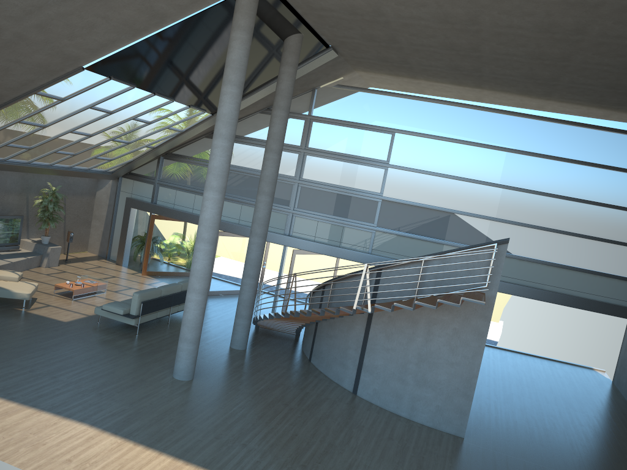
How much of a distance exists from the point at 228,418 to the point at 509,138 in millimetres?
10307

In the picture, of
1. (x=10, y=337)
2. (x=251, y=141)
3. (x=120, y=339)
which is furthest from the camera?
(x=251, y=141)

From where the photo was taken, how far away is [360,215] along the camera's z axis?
599 inches

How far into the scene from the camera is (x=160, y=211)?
1718 centimetres

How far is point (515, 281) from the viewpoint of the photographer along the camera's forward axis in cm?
1462

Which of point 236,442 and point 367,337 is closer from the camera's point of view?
point 236,442

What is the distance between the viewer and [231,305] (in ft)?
51.6

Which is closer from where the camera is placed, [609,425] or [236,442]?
[236,442]

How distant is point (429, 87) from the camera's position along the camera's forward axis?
15164 millimetres

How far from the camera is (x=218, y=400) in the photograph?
30.4 ft

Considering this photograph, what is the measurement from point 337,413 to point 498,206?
7.72m

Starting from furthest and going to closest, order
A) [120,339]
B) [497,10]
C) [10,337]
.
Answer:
[120,339], [10,337], [497,10]

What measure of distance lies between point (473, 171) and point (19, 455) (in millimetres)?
12007

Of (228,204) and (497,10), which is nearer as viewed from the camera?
(497,10)

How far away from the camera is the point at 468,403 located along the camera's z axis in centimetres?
958

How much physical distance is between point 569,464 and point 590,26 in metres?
7.28

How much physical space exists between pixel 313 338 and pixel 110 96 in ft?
22.6

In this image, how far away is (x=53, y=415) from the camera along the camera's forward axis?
776 centimetres

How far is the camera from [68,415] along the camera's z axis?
7861 millimetres

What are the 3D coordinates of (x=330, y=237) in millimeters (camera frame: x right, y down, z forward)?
(497, 78, 15461)

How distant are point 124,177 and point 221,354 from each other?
30.5 ft

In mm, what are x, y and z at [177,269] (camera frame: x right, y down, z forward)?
(-4535, 1152, 18076)

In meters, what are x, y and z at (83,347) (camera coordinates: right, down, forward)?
(-4.43, 2.18, 10.46)
